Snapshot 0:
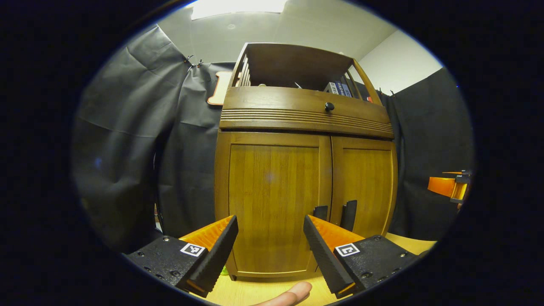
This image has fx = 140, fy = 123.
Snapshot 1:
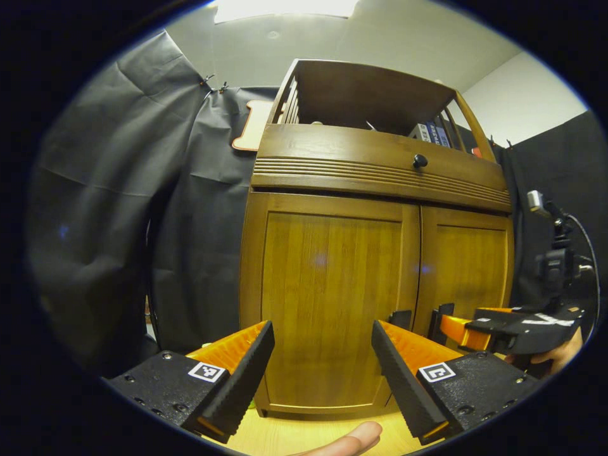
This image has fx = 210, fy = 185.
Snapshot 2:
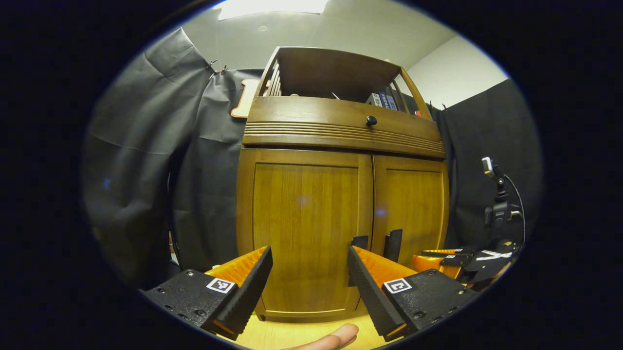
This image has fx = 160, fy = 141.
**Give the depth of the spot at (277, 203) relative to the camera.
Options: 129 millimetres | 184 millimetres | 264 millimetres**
264 millimetres

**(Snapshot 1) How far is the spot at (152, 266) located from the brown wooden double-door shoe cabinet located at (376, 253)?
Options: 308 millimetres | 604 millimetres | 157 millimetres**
604 millimetres

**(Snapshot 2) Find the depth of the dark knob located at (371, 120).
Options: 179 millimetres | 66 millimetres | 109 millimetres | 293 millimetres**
293 millimetres

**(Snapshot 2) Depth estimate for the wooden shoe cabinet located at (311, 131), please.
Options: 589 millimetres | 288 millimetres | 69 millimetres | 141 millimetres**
288 millimetres

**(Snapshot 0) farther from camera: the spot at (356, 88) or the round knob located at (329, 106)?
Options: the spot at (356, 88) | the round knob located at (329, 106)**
the spot at (356, 88)

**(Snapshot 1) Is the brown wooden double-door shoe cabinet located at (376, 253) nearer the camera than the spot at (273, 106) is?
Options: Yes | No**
Yes

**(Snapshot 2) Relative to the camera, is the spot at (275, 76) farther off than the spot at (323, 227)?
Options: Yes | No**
Yes

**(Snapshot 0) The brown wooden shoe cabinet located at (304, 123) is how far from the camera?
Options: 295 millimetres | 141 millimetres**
295 millimetres

